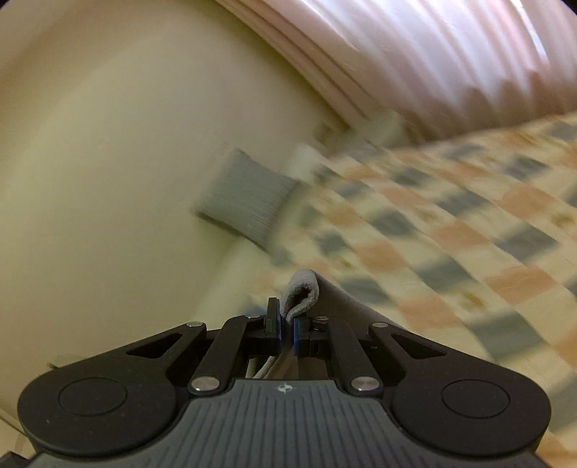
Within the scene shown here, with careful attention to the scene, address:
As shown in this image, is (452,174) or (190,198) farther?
(190,198)

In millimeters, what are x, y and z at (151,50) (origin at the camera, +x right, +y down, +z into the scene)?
(-753, -1071, 1051)

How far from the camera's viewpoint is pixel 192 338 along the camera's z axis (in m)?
0.08

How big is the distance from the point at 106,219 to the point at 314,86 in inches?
59.21

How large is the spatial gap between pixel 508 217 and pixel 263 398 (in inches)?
32.54

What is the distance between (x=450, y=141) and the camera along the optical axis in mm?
914

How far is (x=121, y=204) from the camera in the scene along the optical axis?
3.521 feet

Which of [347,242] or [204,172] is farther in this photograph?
[204,172]

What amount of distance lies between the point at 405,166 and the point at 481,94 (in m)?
0.83

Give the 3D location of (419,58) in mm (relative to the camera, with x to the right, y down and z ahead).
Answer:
(736, -1055, 1123)

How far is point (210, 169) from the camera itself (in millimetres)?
1302

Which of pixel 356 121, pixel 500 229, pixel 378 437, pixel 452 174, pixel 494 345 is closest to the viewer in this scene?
pixel 378 437

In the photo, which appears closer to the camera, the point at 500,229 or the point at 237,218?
the point at 500,229

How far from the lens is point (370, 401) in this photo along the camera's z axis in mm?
51

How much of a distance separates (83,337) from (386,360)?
1395 millimetres

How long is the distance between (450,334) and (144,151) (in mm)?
1404

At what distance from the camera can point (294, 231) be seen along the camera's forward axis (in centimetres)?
122.1

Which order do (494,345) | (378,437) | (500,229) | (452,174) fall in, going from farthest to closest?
(452,174) > (500,229) > (494,345) > (378,437)

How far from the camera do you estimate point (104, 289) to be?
1030mm

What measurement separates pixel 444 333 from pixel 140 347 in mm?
694

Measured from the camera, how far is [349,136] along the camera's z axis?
66.42 inches

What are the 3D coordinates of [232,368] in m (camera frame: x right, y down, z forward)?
(-0.015, 0.033, 0.066)

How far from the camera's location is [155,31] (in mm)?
1038
